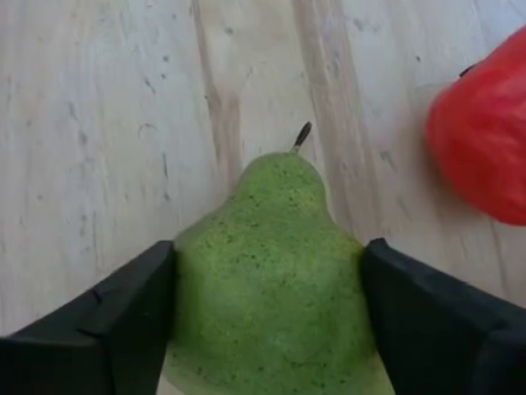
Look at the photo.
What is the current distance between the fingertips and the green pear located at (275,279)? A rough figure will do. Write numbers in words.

Twenty millimetres

